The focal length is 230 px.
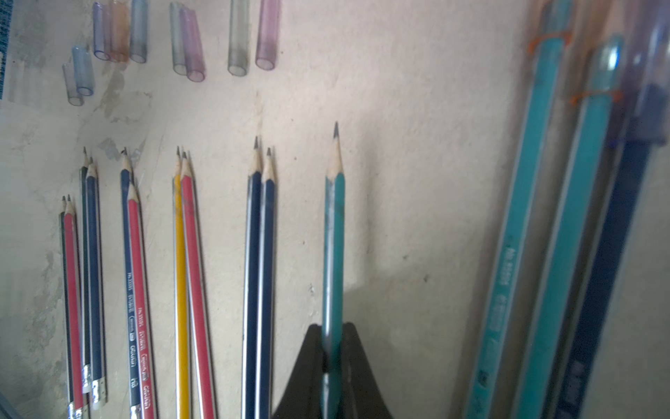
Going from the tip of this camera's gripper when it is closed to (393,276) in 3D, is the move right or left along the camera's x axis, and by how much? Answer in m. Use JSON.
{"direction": "right", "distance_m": 0.025}

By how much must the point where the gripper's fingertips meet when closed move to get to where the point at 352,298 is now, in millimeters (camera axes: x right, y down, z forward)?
(9, -14, 7)

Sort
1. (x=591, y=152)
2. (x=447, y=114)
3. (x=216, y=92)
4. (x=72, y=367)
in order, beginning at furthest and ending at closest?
1. (x=72, y=367)
2. (x=216, y=92)
3. (x=447, y=114)
4. (x=591, y=152)

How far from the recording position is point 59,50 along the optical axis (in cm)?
25.5

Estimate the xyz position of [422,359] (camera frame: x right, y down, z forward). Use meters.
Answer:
(0.035, 0.054, 0.090)

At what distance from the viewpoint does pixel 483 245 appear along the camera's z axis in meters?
0.084

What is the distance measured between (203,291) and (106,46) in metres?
0.214

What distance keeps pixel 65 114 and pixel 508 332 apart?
38.8 centimetres

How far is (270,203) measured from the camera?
0.119m

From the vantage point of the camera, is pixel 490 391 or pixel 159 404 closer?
pixel 490 391

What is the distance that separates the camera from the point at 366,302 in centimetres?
10.0

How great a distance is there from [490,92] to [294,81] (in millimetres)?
87

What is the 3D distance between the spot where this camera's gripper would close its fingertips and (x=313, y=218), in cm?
5.0

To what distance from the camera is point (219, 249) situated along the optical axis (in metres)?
0.138

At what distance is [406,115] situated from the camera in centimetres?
9.7

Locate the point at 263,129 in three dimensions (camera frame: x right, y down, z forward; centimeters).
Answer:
(-3.6, -4.0, 12.8)

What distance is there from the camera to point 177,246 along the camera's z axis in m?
0.144

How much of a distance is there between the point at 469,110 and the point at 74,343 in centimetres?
31.3

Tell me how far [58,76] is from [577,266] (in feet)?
1.434

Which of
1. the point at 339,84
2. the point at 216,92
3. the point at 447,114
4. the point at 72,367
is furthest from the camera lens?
the point at 72,367

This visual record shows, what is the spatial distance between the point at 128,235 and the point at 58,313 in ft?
0.484

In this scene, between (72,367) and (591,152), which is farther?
(72,367)

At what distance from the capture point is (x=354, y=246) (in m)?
0.103

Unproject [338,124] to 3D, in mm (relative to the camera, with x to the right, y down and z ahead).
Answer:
(4, -36, 110)

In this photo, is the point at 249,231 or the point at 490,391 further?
the point at 249,231

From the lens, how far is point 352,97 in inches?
4.23

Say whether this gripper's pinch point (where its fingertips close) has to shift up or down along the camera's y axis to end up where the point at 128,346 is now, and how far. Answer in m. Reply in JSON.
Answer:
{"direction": "down", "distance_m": 0.037}
